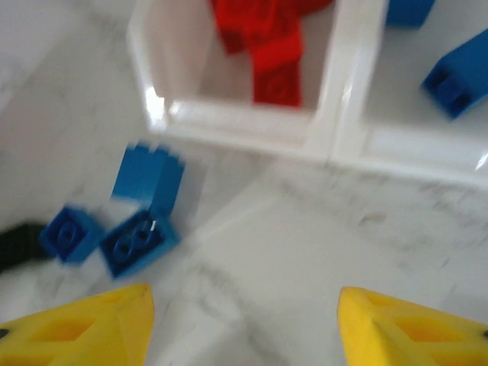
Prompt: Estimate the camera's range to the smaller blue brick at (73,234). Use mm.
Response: 212 mm, roughly.

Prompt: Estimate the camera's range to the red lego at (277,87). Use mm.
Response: 196 mm, roughly.

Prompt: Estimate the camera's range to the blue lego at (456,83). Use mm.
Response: 173 mm, roughly.

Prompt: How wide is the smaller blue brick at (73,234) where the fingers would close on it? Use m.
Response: Something like 0.036 m.

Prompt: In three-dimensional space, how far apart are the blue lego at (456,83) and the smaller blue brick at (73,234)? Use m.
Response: Roughly 0.266 m.

